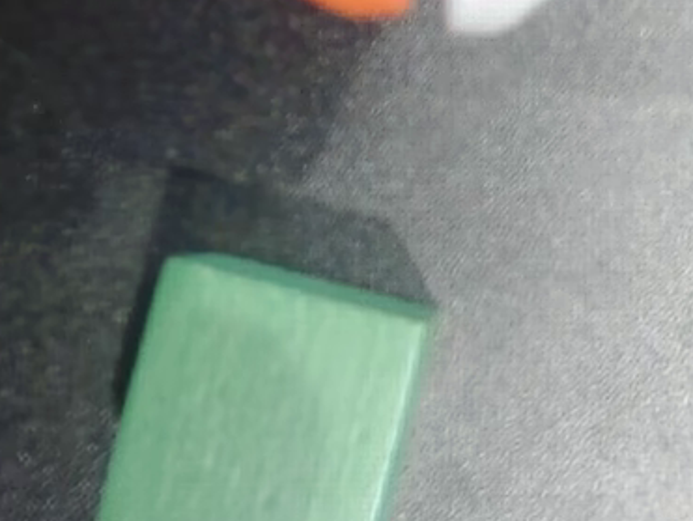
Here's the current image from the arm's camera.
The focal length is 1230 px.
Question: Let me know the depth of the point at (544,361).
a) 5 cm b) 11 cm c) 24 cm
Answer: b)

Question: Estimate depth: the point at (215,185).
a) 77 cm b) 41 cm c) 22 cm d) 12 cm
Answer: d)

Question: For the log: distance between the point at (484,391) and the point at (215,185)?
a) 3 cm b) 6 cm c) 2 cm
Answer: a)

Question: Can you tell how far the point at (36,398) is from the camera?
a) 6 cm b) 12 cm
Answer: b)

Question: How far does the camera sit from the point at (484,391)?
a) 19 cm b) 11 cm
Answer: b)

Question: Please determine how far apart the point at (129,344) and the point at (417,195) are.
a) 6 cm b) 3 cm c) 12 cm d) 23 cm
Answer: b)

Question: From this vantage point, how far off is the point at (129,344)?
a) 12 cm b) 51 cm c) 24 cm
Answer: a)

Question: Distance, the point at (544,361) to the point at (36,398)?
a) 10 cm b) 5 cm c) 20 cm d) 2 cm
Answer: b)

